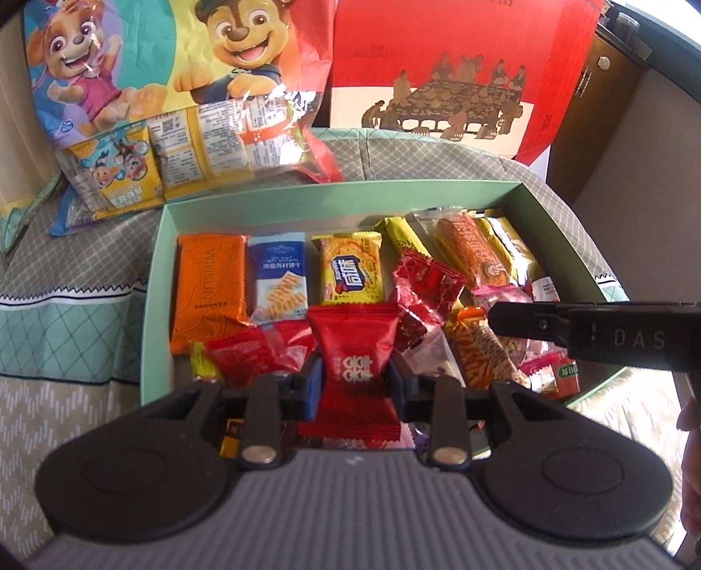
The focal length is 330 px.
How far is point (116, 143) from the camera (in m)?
0.251
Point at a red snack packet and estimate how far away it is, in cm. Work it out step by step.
Position in the image: (356, 335)
Edges: (349, 304), (349, 439)
Size in the image = 439 − 304 = 135 px
Physical size ≈ 6.4 cm
Depth = focal length × physical size / size in the image = 330 × 6.4 / 135 = 15.6 cm
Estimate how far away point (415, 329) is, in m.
0.237
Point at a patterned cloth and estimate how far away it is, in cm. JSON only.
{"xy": [74, 293], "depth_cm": 23.5}
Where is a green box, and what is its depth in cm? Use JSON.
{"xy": [346, 204], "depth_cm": 30.4}
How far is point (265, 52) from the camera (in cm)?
26.6
